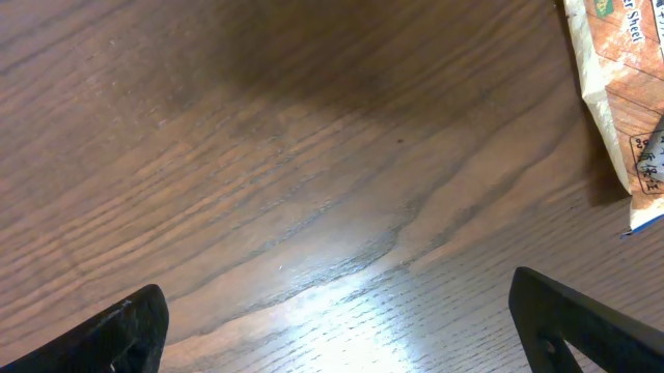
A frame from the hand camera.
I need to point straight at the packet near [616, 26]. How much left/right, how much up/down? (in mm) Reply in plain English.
The move is 124 mm to the right and 74 mm up.
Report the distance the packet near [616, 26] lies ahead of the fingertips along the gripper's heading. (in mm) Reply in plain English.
Approx. 89 mm.
